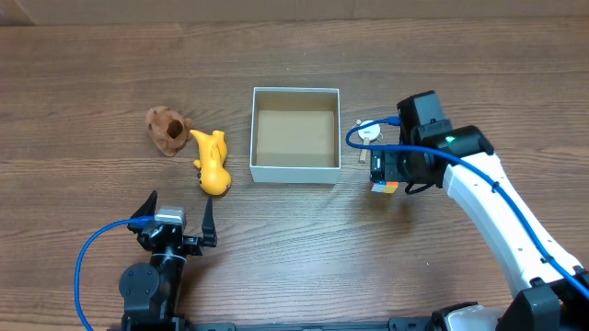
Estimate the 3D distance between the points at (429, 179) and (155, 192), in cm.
48.7
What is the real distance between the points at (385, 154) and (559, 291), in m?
0.349
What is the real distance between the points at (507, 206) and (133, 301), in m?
0.493
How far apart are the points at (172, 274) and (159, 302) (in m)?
0.059
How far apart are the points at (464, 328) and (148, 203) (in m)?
0.548
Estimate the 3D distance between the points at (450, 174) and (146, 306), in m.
0.441
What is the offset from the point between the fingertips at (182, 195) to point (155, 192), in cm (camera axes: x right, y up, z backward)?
-4.7, 0.6, 1.1
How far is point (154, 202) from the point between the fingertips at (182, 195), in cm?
5.2
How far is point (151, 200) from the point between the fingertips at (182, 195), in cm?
5.5
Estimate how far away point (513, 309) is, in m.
0.437
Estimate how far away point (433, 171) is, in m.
0.576
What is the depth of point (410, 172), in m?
0.686
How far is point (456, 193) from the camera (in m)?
0.541
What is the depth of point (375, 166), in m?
0.750
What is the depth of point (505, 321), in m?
0.459
